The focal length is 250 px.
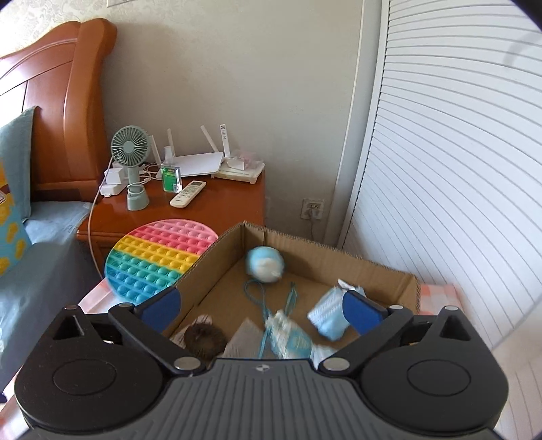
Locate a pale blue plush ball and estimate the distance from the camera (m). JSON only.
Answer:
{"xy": [265, 264], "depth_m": 0.325}

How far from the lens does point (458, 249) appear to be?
1.146ft

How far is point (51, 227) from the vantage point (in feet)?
1.808

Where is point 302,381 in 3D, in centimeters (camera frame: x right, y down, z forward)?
(0.9, 3.5, 5.2)

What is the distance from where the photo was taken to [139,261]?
36.2cm

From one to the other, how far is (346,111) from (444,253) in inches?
22.53

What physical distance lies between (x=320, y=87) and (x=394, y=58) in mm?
266

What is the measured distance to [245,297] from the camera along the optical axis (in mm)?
320

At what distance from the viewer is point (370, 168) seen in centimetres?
75.3

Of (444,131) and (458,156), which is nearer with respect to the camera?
(458,156)

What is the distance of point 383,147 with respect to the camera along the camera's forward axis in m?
0.650

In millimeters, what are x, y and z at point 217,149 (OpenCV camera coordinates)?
(-150, -277, 800)

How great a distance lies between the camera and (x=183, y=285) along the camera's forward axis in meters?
0.266

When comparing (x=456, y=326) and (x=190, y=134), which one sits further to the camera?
(x=190, y=134)

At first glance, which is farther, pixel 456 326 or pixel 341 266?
pixel 341 266

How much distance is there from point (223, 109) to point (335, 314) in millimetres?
721

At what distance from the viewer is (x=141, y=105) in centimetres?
71.1

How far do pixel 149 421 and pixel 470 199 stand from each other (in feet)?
1.572
